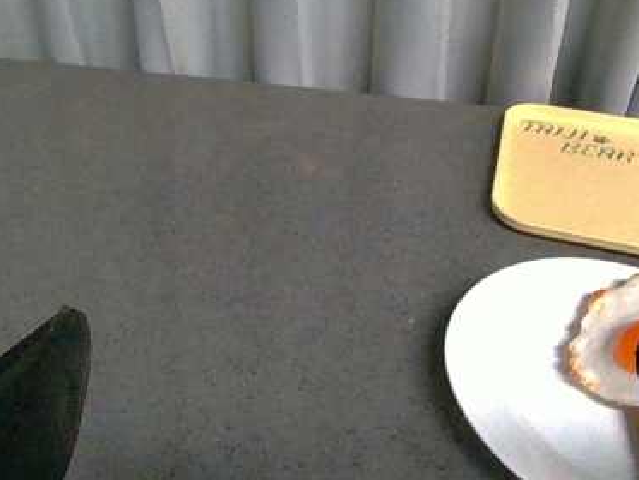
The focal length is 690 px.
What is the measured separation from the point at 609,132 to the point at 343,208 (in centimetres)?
31.3

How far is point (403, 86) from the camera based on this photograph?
72.9 cm

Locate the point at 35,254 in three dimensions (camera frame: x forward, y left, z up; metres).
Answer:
(0.494, 0.208, -0.010)

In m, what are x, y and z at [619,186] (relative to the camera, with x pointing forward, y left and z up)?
(0.602, -0.262, 0.048)

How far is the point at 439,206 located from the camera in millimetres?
560

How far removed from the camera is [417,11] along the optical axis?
0.671m

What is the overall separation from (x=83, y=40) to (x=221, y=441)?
560 mm

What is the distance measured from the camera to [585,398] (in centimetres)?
40.0

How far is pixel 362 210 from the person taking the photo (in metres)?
0.556

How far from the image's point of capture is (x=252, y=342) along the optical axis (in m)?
0.429

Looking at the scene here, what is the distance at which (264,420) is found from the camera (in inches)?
14.98

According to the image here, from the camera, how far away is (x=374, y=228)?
53.3 cm

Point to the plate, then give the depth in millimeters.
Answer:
(521, 369), 415 millimeters

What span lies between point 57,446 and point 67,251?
1.428ft

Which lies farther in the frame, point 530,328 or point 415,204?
point 415,204

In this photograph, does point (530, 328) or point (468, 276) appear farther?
point (468, 276)

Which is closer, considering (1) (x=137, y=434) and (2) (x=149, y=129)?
(1) (x=137, y=434)

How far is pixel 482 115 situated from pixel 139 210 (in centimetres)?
36.7
